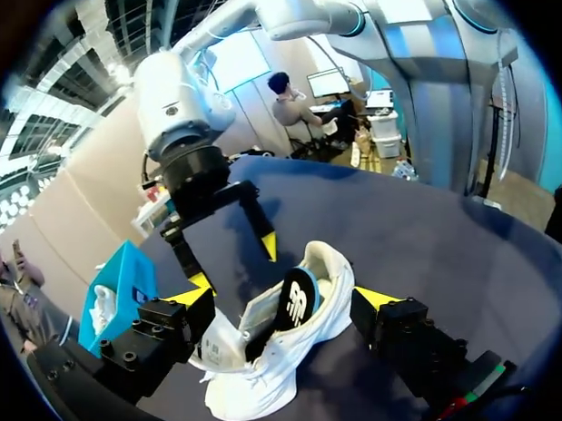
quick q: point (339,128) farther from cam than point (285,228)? yes
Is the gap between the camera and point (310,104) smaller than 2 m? no
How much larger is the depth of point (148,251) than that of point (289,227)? 0.236 m
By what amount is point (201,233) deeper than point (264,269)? 0.211 m
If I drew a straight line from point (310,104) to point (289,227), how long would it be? 2.472 m
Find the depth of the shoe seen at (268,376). 0.144 m
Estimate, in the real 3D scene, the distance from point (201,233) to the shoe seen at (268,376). 0.509 m
